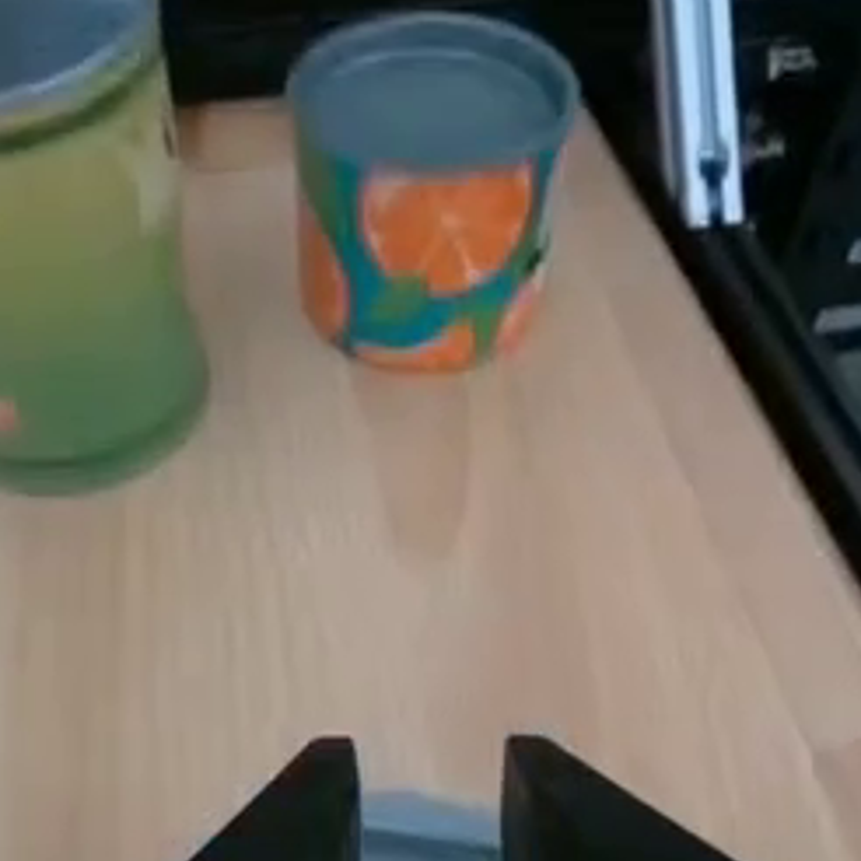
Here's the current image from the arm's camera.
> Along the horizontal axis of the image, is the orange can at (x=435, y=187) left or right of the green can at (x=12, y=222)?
Right
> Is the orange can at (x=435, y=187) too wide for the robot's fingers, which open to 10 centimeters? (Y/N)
N
